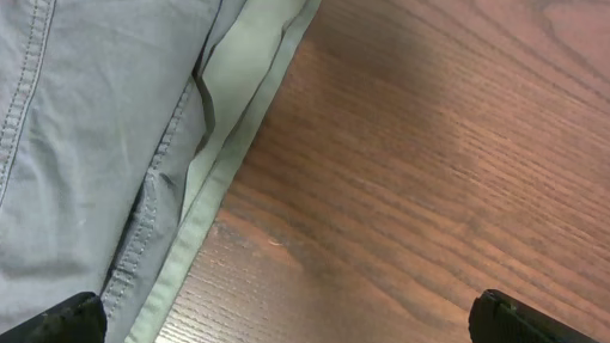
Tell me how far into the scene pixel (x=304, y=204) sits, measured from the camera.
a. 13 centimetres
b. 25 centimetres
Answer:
b
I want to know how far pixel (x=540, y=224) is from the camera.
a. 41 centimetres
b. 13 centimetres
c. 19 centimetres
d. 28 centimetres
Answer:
d
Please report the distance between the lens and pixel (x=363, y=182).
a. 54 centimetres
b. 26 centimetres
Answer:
b
